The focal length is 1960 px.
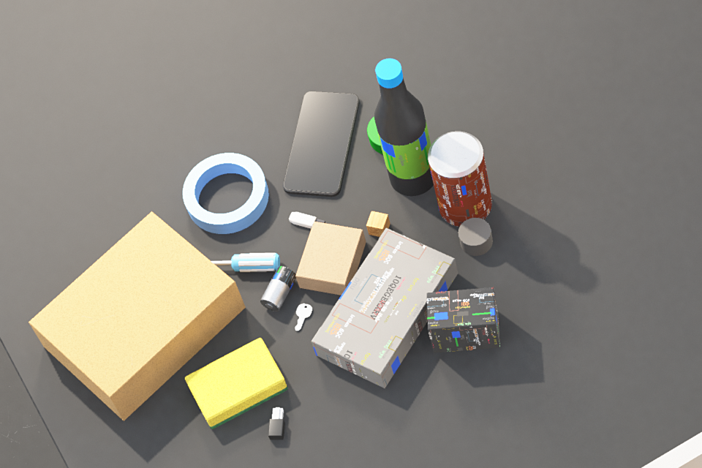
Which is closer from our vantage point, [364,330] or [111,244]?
[364,330]

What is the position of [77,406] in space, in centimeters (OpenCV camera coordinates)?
(-33.0, 20.8, 237.5)

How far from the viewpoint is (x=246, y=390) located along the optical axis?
231.9 cm

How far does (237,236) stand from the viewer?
246.5cm

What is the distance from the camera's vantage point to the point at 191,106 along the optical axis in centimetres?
258.0

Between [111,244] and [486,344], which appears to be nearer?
[486,344]

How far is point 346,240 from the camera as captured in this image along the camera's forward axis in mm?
2401

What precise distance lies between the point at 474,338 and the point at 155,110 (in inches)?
22.30

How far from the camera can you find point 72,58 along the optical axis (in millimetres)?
2652

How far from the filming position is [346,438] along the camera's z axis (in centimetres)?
229.8

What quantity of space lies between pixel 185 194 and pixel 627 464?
65.8cm

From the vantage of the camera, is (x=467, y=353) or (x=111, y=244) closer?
(x=467, y=353)

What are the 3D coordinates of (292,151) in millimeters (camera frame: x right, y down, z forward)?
(-75, -105, 2508)

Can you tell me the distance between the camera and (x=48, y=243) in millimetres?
2502

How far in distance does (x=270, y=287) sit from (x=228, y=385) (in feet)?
0.456

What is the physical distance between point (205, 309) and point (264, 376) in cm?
10.7

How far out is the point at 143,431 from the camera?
7.687ft
